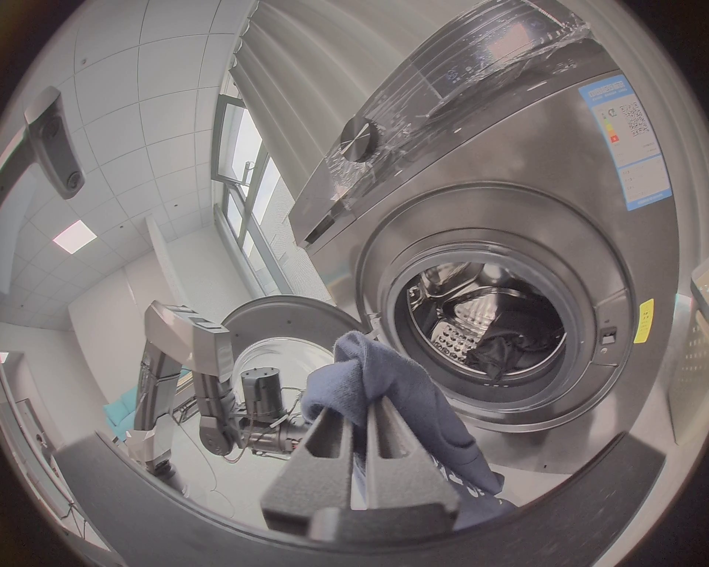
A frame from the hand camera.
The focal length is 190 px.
- pixel (298, 226) depth estimate: 40.4cm
- pixel (344, 257) range from camera: 35.6cm
- camera depth of pixel (185, 248): 305.0cm
- 3D dist pixel (452, 126) to pixel (185, 248): 460.7cm
- closer one (pixel (452, 126), pixel (373, 171)): Pixel (452, 126)
